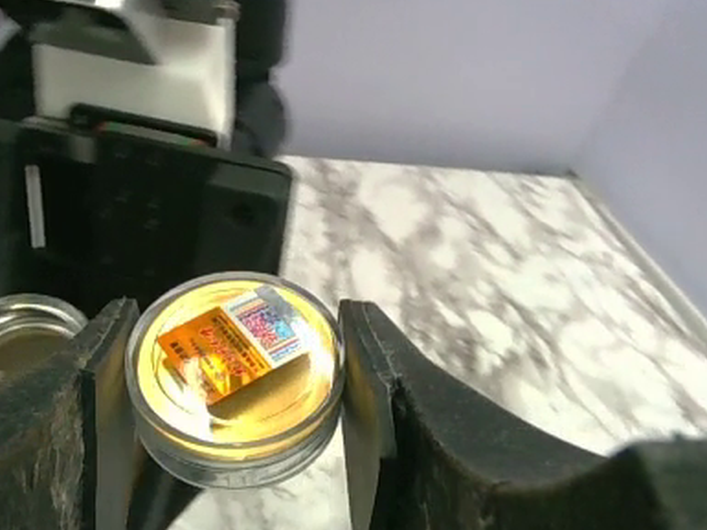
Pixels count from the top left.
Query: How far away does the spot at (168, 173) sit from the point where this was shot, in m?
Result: 0.208
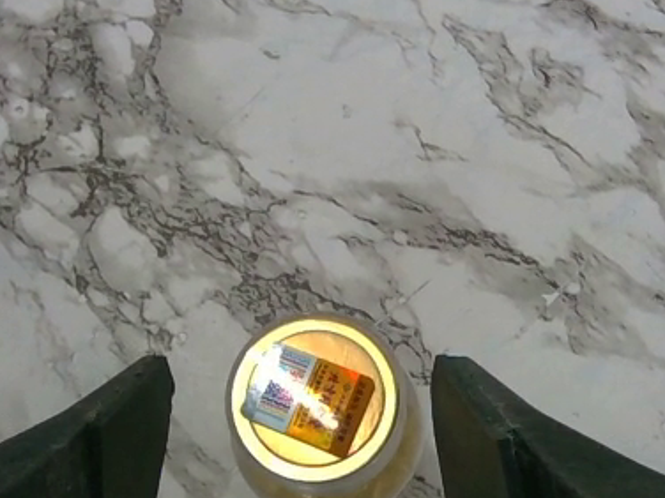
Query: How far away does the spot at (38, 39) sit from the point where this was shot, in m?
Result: 0.322
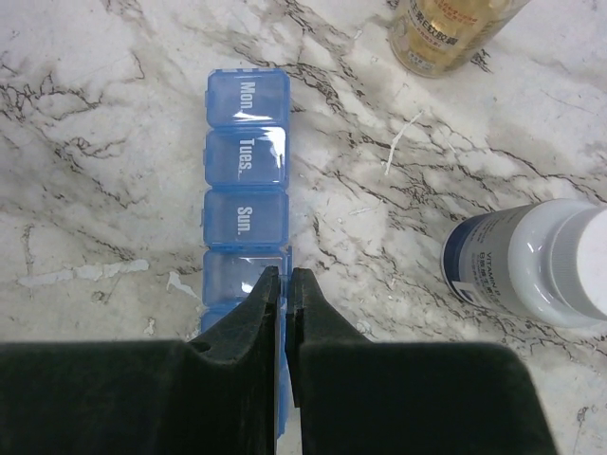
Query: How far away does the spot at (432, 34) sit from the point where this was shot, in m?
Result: 0.175
